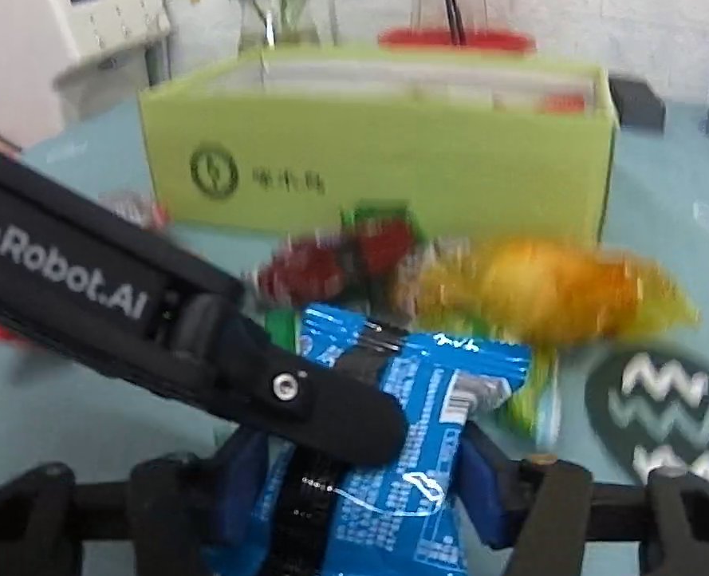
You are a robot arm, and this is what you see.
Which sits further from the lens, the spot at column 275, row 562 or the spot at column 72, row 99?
The spot at column 72, row 99
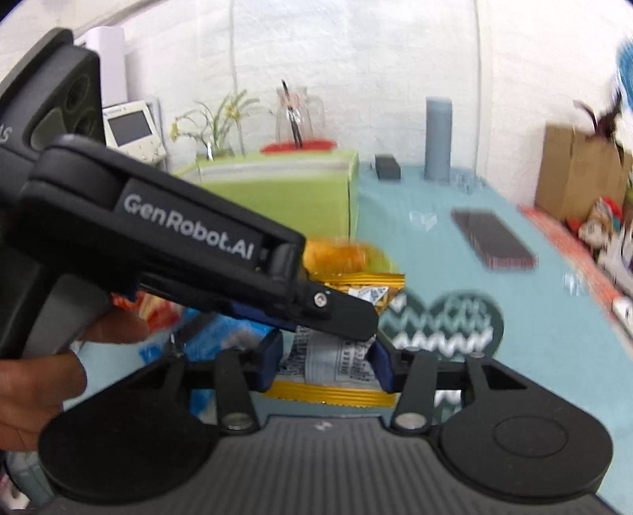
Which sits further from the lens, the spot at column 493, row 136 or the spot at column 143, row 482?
The spot at column 493, row 136
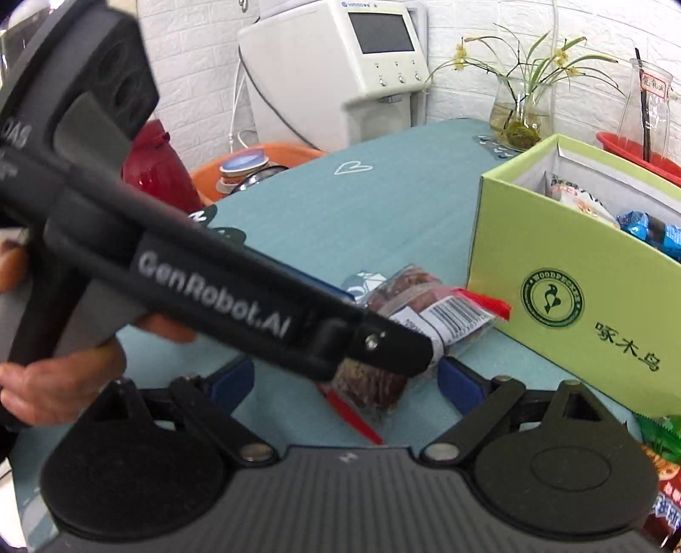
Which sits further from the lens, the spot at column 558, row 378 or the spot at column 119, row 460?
The spot at column 558, row 378
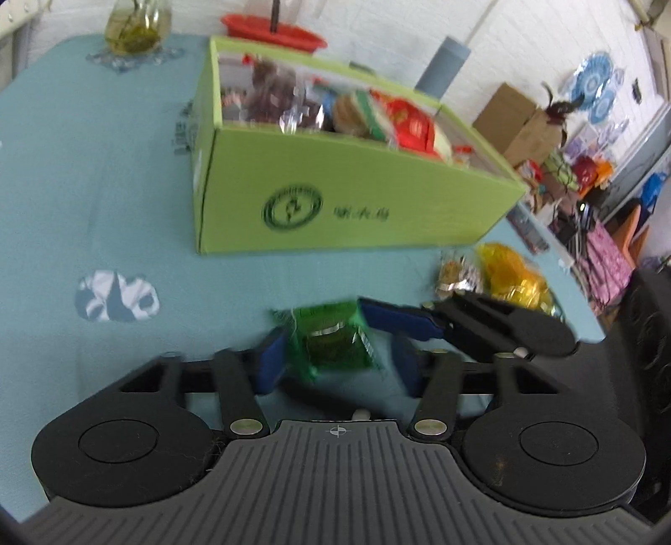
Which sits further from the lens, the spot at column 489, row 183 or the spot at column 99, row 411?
The spot at column 489, row 183
